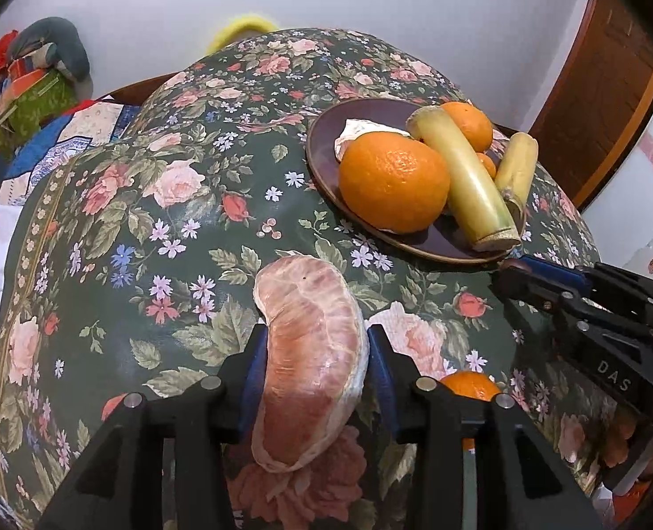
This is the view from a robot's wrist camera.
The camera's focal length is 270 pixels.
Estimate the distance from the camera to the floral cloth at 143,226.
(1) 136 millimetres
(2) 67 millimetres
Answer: 1
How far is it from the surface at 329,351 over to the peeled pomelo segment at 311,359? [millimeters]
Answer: 7 millimetres
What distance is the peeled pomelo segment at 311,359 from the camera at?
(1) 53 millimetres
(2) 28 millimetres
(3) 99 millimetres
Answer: 3
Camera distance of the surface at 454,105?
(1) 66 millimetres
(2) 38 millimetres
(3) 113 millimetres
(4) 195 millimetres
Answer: 4
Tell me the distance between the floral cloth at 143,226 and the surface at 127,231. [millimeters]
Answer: 11 millimetres
